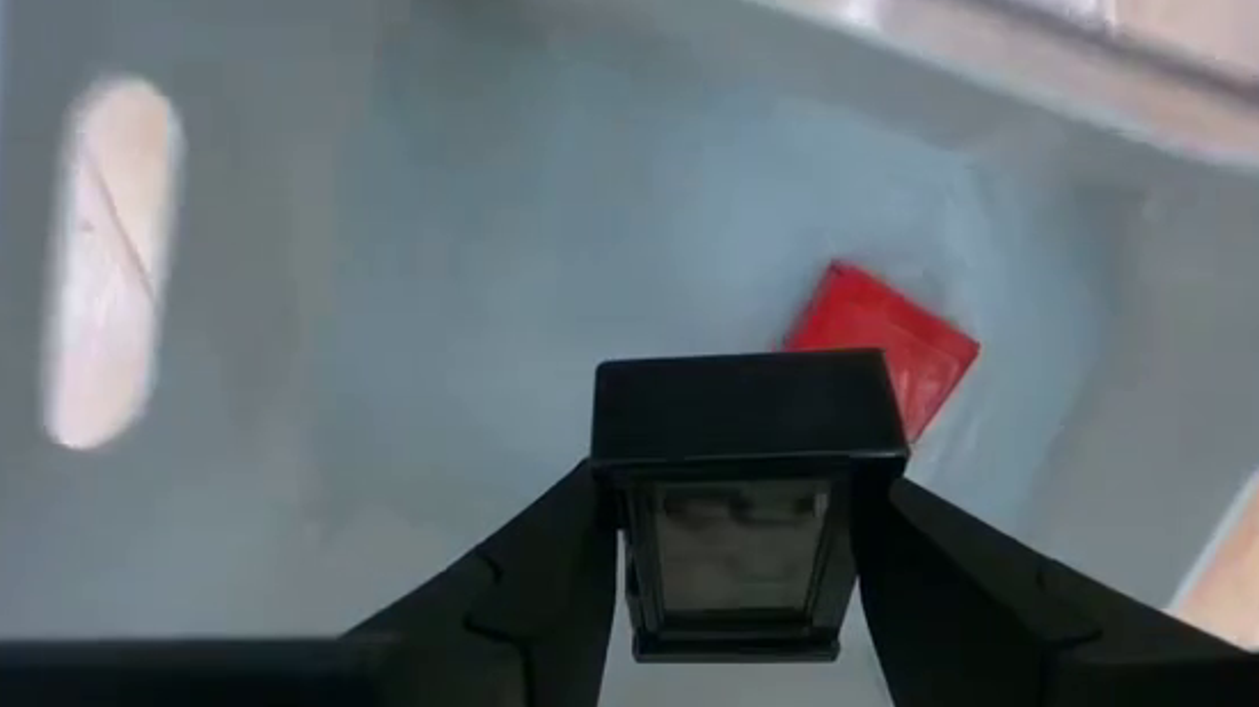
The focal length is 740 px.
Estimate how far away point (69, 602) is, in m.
0.203
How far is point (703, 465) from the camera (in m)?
0.085
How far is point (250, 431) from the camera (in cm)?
18.6
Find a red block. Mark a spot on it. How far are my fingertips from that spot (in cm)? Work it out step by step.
Where the fingertips would meet: at (737, 490), depth ≈ 10.9 cm
Red block: at (861, 314), depth ≈ 16.6 cm
Forward = object depth - fingertip depth = 16.6 - 10.9 = 5.7 cm
Right of the fingertips ≈ 3.3 cm
Down from the fingertips ≈ -3.0 cm
Straight-line distance = sqrt(forward^2 + right^2 + down^2) = sqrt(5.7^2 + 3.3^2 + (-3.0)^2) = 7.2 cm
